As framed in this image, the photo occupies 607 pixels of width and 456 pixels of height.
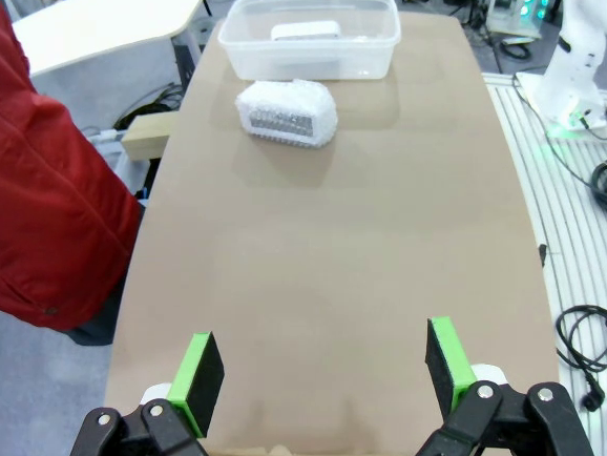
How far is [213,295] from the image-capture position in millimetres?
494

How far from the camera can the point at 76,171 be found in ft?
1.873

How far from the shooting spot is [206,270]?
0.513 meters

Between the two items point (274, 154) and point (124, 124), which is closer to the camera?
point (274, 154)

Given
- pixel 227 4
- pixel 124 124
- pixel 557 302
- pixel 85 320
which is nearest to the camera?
pixel 557 302

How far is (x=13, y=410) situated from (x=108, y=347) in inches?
26.84

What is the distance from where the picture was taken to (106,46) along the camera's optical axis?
88.1 centimetres

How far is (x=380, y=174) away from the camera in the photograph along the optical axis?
57.0 centimetres

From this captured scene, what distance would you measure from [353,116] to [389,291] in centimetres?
31.7

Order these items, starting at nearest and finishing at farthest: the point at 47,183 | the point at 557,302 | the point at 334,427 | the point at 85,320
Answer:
1. the point at 334,427
2. the point at 47,183
3. the point at 557,302
4. the point at 85,320

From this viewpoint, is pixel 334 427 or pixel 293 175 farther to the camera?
pixel 293 175

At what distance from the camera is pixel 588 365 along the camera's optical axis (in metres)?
0.480

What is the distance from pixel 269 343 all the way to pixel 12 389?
5.783 feet

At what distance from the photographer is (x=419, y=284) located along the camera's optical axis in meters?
0.479

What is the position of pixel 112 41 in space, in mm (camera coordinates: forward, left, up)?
(891, 539, 520)

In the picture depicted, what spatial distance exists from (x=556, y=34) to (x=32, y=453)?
4183 millimetres

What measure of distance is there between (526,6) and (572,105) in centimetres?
207.1

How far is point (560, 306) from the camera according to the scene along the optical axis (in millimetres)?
565

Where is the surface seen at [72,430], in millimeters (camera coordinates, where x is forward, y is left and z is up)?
(1257, 991, -856)

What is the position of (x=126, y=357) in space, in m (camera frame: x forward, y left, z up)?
(0.457, 0.239, -0.173)

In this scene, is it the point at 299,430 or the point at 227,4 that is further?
the point at 227,4

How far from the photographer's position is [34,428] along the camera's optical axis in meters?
1.255

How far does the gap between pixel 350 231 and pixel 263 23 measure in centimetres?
53.2
